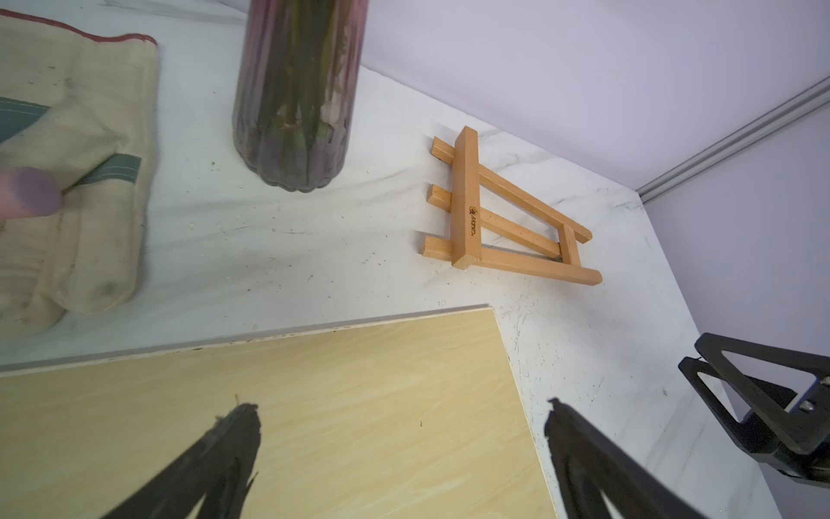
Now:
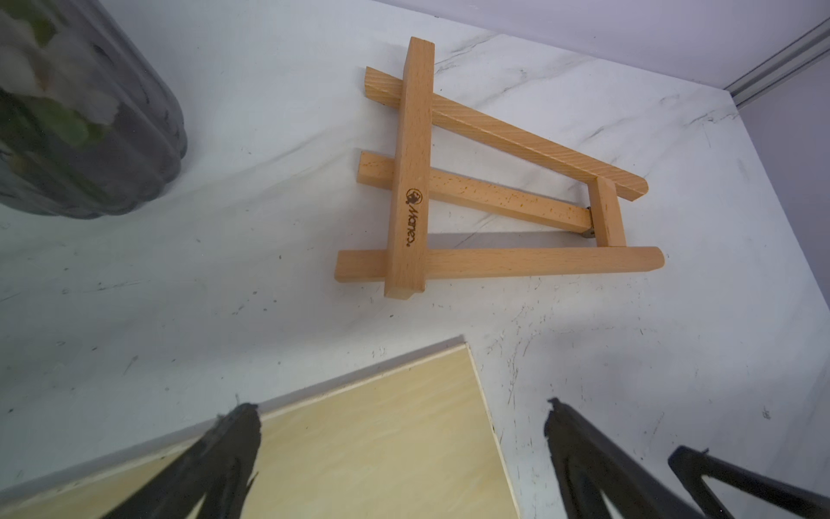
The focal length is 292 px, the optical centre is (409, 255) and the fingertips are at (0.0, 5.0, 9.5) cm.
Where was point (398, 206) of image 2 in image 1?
[465, 214]
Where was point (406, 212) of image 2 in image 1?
[470, 218]
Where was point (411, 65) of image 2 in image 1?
[467, 142]
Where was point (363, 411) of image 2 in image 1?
[436, 332]
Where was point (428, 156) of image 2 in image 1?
[478, 191]
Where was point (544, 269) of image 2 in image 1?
[536, 270]
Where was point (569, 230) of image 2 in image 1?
[546, 255]
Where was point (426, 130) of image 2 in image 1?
[476, 177]
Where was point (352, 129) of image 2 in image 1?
[423, 170]
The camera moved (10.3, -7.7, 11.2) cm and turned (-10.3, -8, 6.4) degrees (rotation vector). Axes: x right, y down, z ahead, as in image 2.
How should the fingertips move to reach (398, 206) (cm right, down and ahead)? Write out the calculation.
Same point in image 1: (465, 214)
Lens distortion: small
Corrected for the turn = (465, 214) rotated by (10.3, 8, -6.4) degrees = (504, 147)
Disparity in x = 504 - 398 = 106 px
Pixels from centre = 504 - 409 = 95 px
Depth = (focal length * move right - pixels from centre * move ahead) / disparity = (292 * 10.3 - 95 * 11.2) / 106 = (3007.6 - 1064) / 106 = 1943.6 / 106 = 18.3 cm
Right of the camera: about -0.7 cm
Down from the camera: about -2.9 cm
From the fingertips = (right, down, depth) - fingertips = (-0.7, -2.9, 18.3) - (0.0, 5.0, 9.5) = (-0.7, -7.9, 8.8) cm
Between the fingers? no
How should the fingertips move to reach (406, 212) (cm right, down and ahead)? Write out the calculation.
Same point in image 1: (470, 218)
Lens distortion: small
Corrected for the turn = (470, 218) rotated by (10.3, 8, -6.4) degrees = (510, 150)
Disparity in x = 510 - 406 = 104 px
Pixels from centre = 510 - 409 = 101 px
Depth = (focal length * move right - pixels from centre * move ahead) / disparity = (292 * 10.3 - 101 * 11.2) / 104 = (3007.6 - 1131.2) / 104 = 1876.4 / 104 = 18.0 cm
Right of the camera: about -0.2 cm
Down from the camera: about -2.5 cm
From the fingertips = (right, down, depth) - fingertips = (-0.2, -2.5, 18.0) - (0.0, 5.0, 9.5) = (-0.2, -7.5, 8.5) cm
Between the fingers? no
